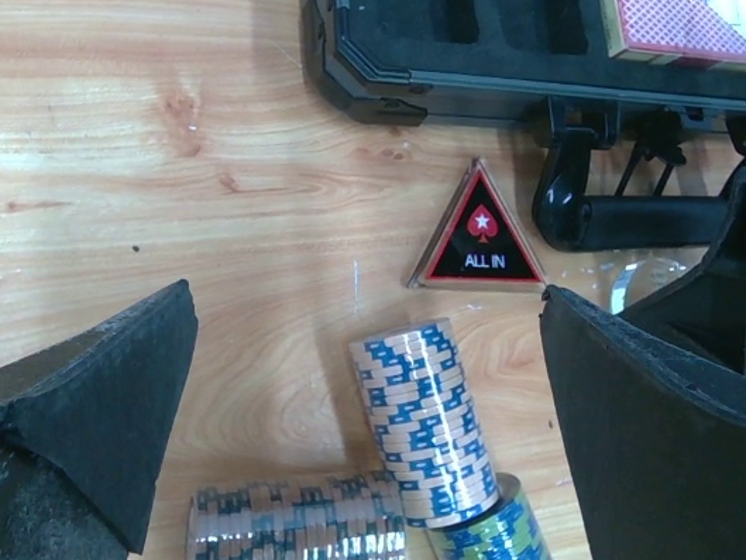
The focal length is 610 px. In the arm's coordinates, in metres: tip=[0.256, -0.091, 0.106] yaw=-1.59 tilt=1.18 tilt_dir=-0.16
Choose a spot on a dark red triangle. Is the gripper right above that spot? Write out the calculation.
Dark red triangle: at (480, 256)
Spot straight below the gripper: (284, 332)
Error right in the image: about 0.083 m
Error up in the image: about 0.037 m
Image right, in the arm's axes = (cos(yaw), sin(yaw)) = (cos(-1.59), sin(-1.59)) = (-0.019, -1.000)
Image up, in the arm's axes = (-sin(yaw), cos(yaw)) = (1.000, -0.019)
Move = error right * image right + error up * image up = 0.083 * (-0.019, -1.000) + 0.037 * (1.000, -0.019) = (0.035, -0.084) m
Goal = tip + move = (0.256, -0.091) + (0.035, -0.084) = (0.291, -0.175) m
Length of the move = sqrt(0.035^2 + (-0.084)^2) = 0.091 m
Lined up (within 0.02 m)? 0.091 >= 0.02, so no
